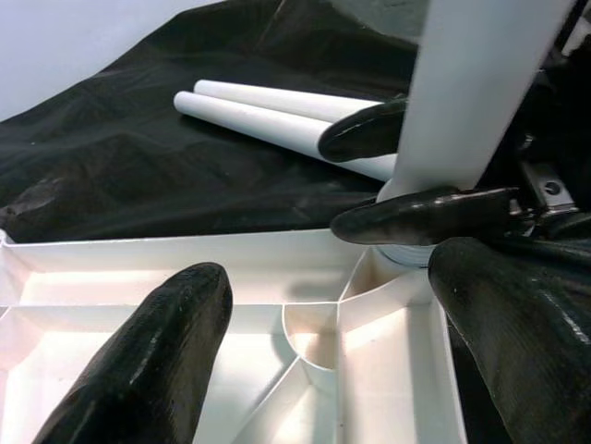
Operator: For this image, determine the depth of the spot at (440, 169).
a: 14.9 centimeters b: 10.1 centimeters
Robot: a
Operator: Need depth of the spot at (328, 326) from the camera.
a: 19.8 centimeters b: 39.7 centimeters c: 28.0 centimeters
Robot: a
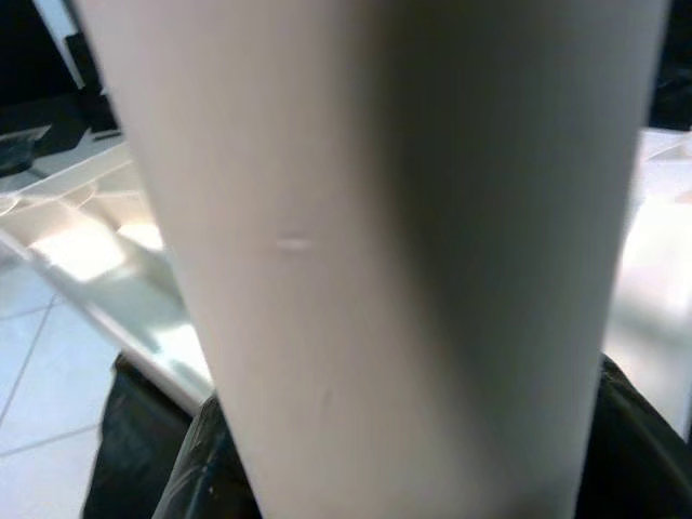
Operator: For this image, determine the depth of the spot at (464, 120).
a: 1.9 centimeters b: 3.9 centimeters
Robot: b
Operator: Need depth of the spot at (420, 228) from the camera.
a: 4.3 centimeters b: 2.3 centimeters
Robot: a
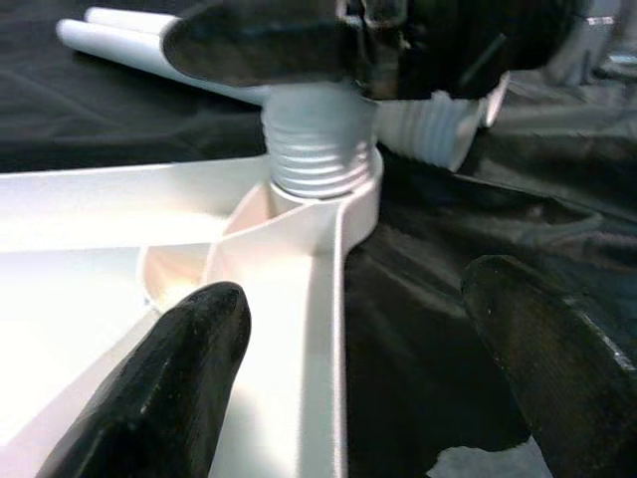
Operator: For this image, determine the depth of the spot at (133, 373).
a: 6.1 centimeters b: 2.9 centimeters
Robot: a
Operator: Need depth of the spot at (583, 113) from the camera.
a: 34.6 centimeters b: 11.6 centimeters c: 24.0 centimeters d: 16.7 centimeters
Robot: c
